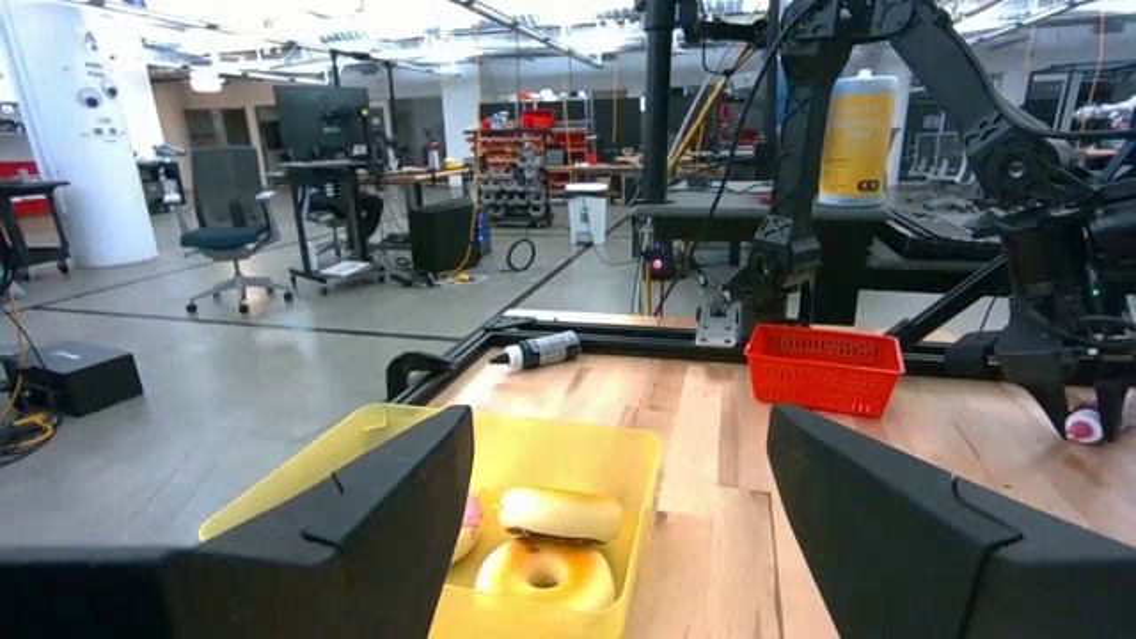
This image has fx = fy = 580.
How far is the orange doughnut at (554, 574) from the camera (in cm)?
35.5
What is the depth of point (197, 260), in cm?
545.3
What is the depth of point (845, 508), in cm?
8.2
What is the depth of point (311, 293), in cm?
441.5
